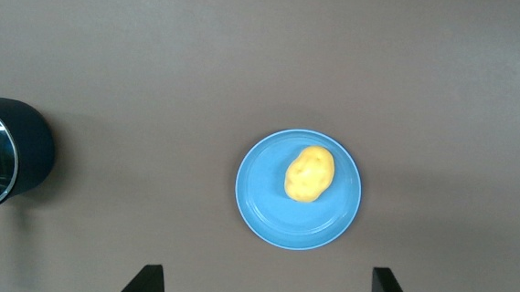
| the potato located at (x=310, y=172) sideways correction (centimetres) | right: 3.7 |
| estimated depth of the potato located at (x=310, y=172) (centimetres) | 52.5 |
